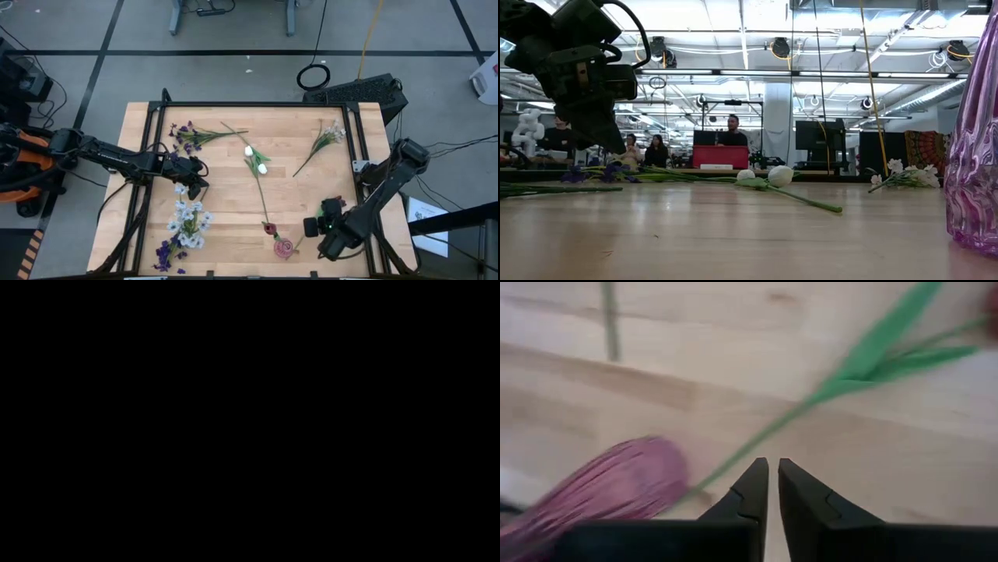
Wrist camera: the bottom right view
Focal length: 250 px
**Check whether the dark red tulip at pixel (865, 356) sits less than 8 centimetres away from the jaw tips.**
No

